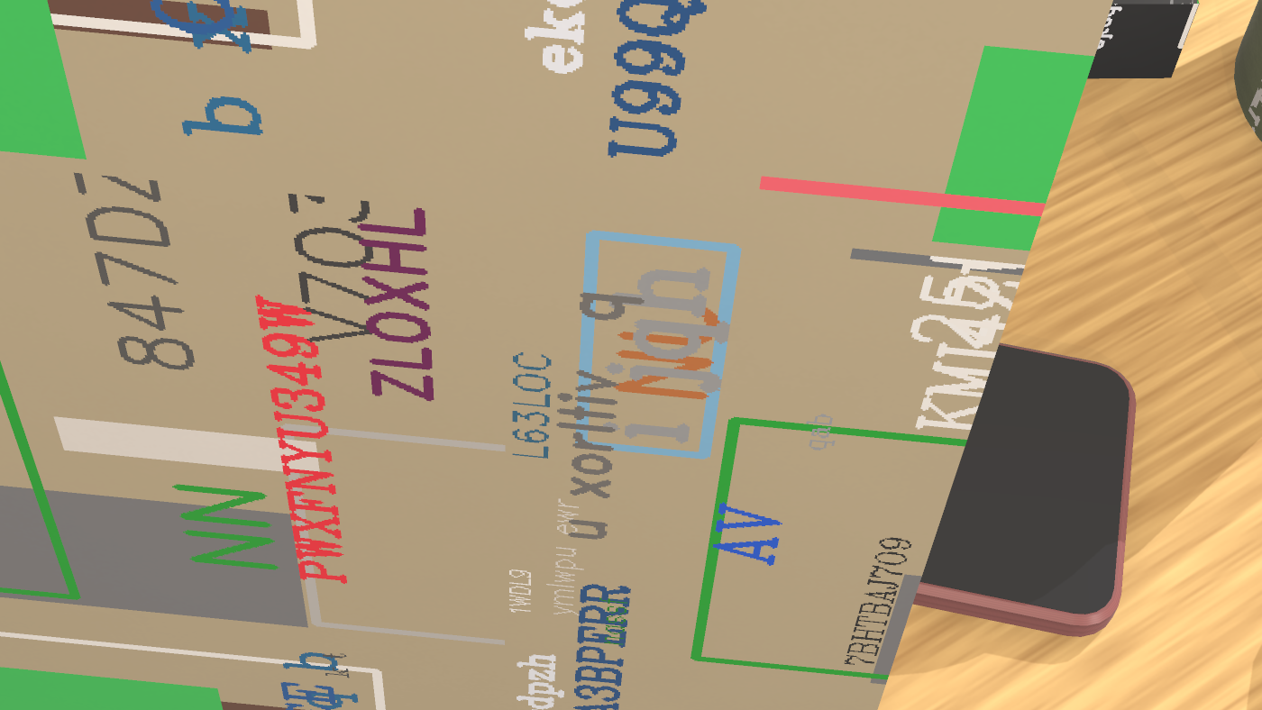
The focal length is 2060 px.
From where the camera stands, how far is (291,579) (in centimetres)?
29.3

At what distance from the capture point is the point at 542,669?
30.9cm

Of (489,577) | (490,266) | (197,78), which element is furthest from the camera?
(489,577)

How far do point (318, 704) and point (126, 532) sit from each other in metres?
0.053

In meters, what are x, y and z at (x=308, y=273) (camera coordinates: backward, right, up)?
(-0.235, -0.037, 0.009)

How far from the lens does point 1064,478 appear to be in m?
0.463

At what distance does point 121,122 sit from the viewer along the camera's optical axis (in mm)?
216

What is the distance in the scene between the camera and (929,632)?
0.448 m

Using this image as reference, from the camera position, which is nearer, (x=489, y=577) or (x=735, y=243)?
(x=735, y=243)

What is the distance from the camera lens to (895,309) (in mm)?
231

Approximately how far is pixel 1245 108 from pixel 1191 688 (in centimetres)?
16.7

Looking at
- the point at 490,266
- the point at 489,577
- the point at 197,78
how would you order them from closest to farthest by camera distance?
1. the point at 197,78
2. the point at 490,266
3. the point at 489,577

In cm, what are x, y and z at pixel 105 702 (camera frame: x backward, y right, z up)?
(-33.1, -8.4, -5.6)

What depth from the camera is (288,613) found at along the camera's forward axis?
301mm

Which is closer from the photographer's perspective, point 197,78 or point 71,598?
point 197,78

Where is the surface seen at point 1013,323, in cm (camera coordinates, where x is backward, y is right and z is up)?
(-49.9, 9.2, 0.8)

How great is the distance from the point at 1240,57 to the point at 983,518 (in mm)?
162

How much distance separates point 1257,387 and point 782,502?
0.260 metres

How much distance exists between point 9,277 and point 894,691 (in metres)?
0.251

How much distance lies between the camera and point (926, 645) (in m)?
0.446

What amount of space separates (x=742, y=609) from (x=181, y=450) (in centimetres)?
8.0

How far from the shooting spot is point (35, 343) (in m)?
0.251
